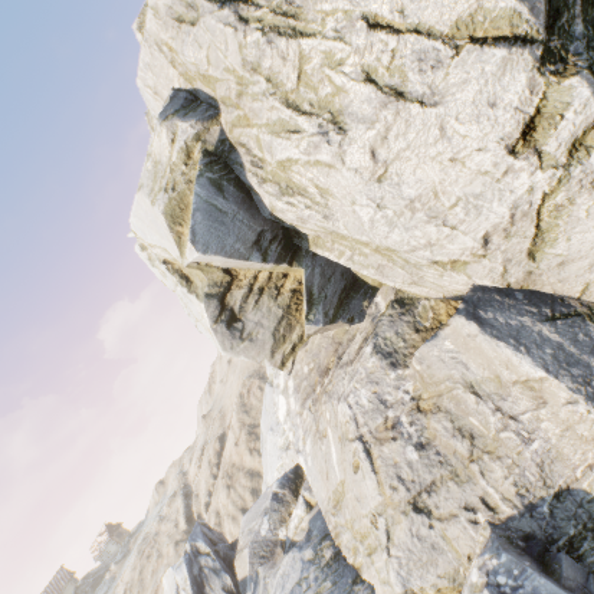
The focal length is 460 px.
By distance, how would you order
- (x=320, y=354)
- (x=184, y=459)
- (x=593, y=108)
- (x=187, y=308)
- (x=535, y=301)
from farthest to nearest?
(x=184, y=459)
(x=187, y=308)
(x=320, y=354)
(x=535, y=301)
(x=593, y=108)

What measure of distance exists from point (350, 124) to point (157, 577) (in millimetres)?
38027

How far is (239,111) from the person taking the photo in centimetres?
1254

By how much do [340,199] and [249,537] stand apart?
44.9 ft

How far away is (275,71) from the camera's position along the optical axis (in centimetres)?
1056

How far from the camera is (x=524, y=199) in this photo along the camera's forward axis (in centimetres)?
863

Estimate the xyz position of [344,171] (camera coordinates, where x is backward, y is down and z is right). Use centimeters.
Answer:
(-1058, -289, 112)

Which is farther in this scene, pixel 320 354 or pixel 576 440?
pixel 320 354

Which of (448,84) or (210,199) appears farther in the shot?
(210,199)

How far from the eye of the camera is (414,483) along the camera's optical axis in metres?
11.6

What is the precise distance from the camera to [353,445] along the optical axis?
1323 cm

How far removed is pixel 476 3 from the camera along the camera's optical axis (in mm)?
7382

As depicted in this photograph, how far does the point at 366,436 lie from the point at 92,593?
6081 cm

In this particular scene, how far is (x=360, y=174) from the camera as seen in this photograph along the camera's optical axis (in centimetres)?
1040

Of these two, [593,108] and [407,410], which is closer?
[593,108]

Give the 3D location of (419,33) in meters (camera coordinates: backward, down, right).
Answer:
(-8.21, -4.76, 2.23)

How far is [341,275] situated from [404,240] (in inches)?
156

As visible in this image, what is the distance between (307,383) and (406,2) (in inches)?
469

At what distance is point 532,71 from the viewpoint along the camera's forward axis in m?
7.35

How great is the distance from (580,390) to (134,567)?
147ft

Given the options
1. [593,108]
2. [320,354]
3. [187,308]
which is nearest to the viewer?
[593,108]

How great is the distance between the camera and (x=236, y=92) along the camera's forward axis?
1229 cm

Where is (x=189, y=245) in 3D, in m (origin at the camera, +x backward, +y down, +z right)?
(-13.52, -1.49, -3.06)
